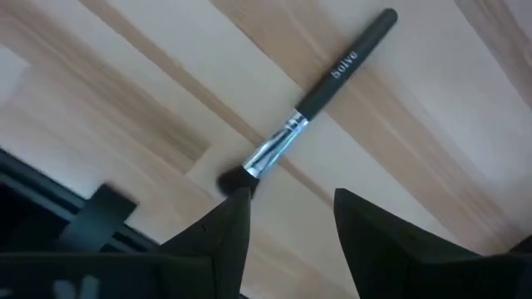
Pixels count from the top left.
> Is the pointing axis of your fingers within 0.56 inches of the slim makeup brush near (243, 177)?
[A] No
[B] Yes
A
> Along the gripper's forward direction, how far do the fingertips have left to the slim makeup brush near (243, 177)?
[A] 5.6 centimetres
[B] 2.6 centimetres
A
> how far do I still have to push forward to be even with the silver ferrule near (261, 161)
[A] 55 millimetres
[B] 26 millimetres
A
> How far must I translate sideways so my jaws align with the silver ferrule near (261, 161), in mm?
14 millimetres to the left.
